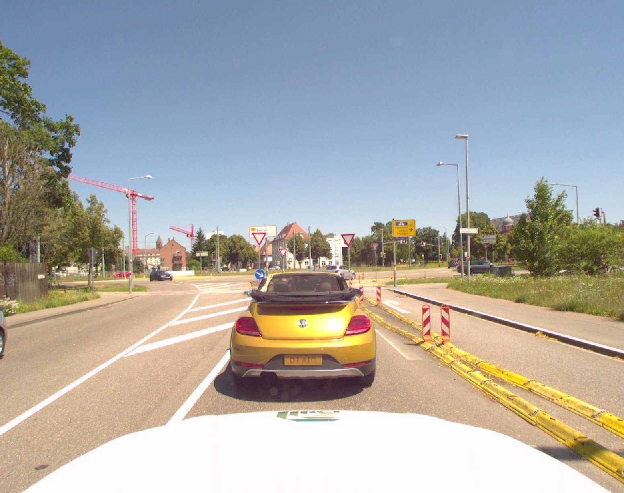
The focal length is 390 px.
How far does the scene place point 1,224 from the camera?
17.2m

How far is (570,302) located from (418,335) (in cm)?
579

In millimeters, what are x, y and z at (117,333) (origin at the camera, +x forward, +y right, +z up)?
(9604, -4938, -2181)

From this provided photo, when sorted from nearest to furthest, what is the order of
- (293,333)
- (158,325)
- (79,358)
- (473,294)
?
(293,333) < (79,358) < (158,325) < (473,294)

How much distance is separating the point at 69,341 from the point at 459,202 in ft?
101

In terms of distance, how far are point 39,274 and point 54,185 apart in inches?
313

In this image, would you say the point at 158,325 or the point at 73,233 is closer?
the point at 158,325

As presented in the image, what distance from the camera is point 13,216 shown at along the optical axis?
1674cm

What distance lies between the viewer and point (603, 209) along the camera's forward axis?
37710 mm

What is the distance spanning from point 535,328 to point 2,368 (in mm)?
10316

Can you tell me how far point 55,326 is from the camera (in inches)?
451

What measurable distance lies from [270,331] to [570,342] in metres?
6.13

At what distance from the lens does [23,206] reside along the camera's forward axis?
55.8 feet

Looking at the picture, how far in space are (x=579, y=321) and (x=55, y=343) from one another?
1175 cm

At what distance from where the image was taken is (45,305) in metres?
16.6

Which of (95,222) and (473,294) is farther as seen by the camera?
(95,222)

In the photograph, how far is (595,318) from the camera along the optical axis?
919 cm

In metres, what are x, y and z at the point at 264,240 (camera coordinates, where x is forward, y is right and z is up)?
(21.16, -2.65, 0.32)

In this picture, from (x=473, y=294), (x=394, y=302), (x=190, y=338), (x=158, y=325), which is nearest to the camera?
(x=190, y=338)

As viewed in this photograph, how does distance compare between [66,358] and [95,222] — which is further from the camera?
[95,222]

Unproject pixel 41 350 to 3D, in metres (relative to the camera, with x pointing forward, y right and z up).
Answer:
(7.73, -5.56, -2.11)

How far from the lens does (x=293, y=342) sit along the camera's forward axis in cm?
424

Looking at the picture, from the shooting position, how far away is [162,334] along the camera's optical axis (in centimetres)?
911
